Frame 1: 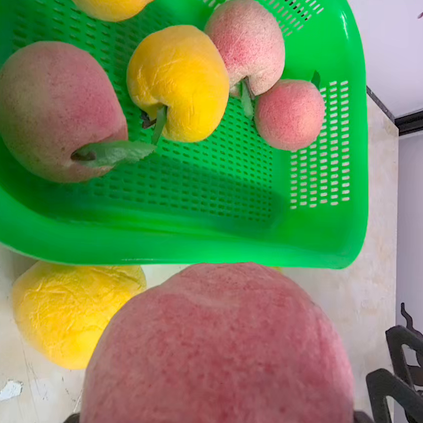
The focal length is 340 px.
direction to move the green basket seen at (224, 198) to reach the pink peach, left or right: left
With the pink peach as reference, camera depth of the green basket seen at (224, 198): farther.
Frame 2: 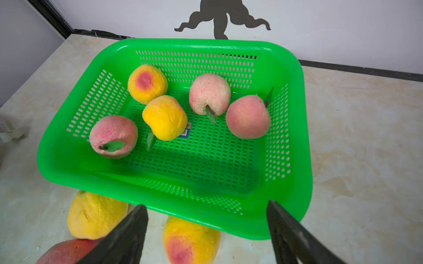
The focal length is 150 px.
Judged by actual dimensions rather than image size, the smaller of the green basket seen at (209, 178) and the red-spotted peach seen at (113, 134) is the red-spotted peach.
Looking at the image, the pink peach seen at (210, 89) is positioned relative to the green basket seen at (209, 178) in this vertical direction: up.
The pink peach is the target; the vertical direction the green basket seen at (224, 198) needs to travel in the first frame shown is up.
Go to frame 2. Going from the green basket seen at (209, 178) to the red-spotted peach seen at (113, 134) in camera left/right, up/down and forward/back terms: 0.161 metres to the left, 0.074 metres up and 0.016 metres back.
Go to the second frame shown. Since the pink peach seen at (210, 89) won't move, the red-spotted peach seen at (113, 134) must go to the right in the image to meet it.
